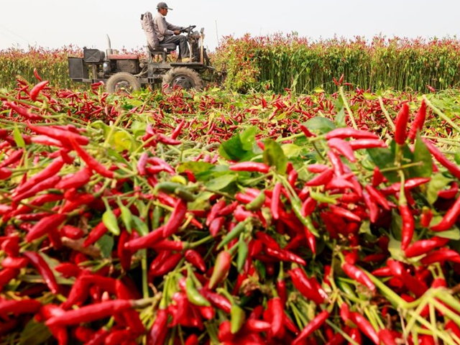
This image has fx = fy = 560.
Calculate the distance from the green chili pepper at (x=301, y=217) to the green leaf at (x=421, y=158). Measure in mm. No need to be exact.
=> 161 mm.
